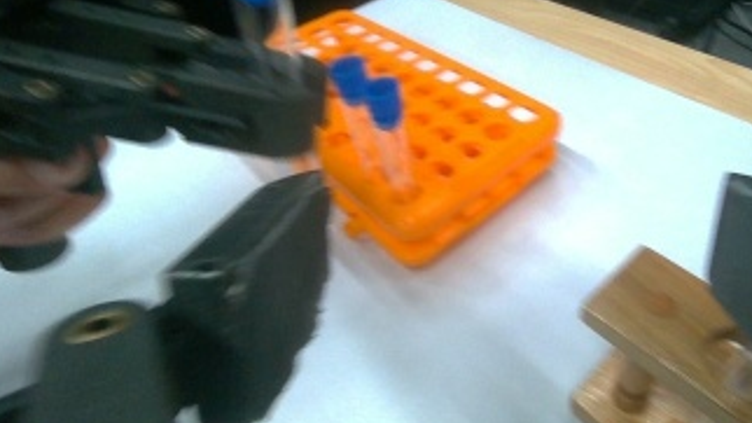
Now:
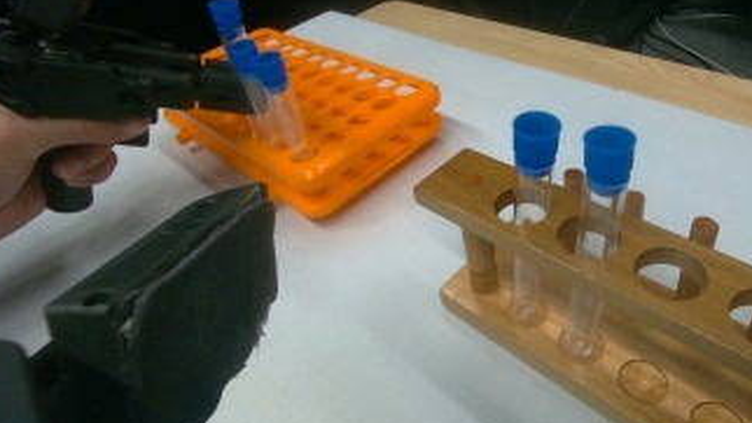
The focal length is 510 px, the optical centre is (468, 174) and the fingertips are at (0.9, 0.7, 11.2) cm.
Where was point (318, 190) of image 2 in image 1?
[421, 238]
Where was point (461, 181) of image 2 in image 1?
[649, 304]
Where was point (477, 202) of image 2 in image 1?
[677, 344]
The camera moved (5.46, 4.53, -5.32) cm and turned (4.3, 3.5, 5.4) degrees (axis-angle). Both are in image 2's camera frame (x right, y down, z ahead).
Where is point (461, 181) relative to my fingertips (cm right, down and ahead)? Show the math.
In image 1: (649, 304)
Lens distortion: small
Without the rotation = (649, 304) rotated by (-4.3, -3.5, -5.4) degrees = (631, 326)
Parallax in x = 631 − 461 = 170 px
Pixels from centre = 631 − 468 = 163 px
Depth = (focal length × move right − pixels from centre × move ahead) ÷ parallax = (510 × 5.46 − 163 × (-5.32)) ÷ 170 = (2784.6 − (-867.16)) ÷ 170 = 3651.76 ÷ 170 = 21.5 cm
Right of the camera = (x − centre x) × depth ÷ focal length = (461 − 468) × 21.5 ÷ 510 = -0.3 cm
Down from the camera = (y − centre y) × depth ÷ focal length = (181 − 174) × 21.5 ÷ 510 = 0.3 cm
From the fingertips = (right, down, depth) − fingertips = (-0.3, 0.3, 21.5) − (0.9, 0.7, 11.2) = (-1.2, -0.4, 10.3) cm
Between the fingers? no
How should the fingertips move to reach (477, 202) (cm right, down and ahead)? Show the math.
In image 1: (677, 344)
Lens distortion: small
Without the rotation = (677, 344) rotated by (-4.3, -3.5, -5.4) degrees = (663, 364)
Parallax in x = 663 − 477 = 186 px
Pixels from centre = 663 − 468 = 195 px
Depth = (focal length × move right − pixels from centre × move ahead) ÷ parallax = (510 × 5.46 − 195 × (-5.32)) ÷ 186 = (2784.6 − (-1037.4)) ÷ 186 = 3822 ÷ 186 = 20.5 cm
Right of the camera = (x − centre x) × depth ÷ focal length = (477 − 468) × 20.5 ÷ 510 = 0.4 cm
Down from the camera = (y − centre y) × depth ÷ focal length = (202 − 174) × 20.5 ÷ 510 = 1.1 cm
From the fingertips = (right, down, depth) − fingertips = (0.4, 1.1, 20.5) − (0.9, 0.7, 11.2) = (-0.5, 0.4, 9.3) cm
Between the fingers? no
